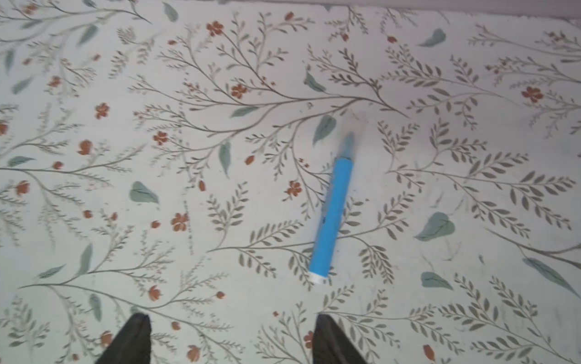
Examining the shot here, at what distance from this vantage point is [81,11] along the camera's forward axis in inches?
12.17

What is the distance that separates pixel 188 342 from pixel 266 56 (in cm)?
25.8

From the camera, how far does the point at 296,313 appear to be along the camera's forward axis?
26.3 centimetres

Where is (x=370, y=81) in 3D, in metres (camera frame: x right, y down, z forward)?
(0.073, -0.091, 0.306)

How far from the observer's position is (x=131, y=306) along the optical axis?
0.254m

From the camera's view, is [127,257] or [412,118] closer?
[127,257]

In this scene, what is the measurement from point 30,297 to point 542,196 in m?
0.447

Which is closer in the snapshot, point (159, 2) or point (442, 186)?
point (442, 186)

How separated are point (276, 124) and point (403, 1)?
17.9 centimetres

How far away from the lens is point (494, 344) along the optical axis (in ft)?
0.879

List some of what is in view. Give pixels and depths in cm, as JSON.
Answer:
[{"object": "blue pen", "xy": [332, 217], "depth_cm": 26.6}]

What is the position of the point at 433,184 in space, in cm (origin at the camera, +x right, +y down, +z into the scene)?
(11.7, 0.0, 28.9)

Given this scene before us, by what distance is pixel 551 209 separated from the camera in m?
0.290

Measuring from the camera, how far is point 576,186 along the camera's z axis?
29.5cm

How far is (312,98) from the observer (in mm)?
300

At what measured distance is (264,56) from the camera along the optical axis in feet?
1.006

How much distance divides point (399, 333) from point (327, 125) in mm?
167

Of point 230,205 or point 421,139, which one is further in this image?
point 421,139
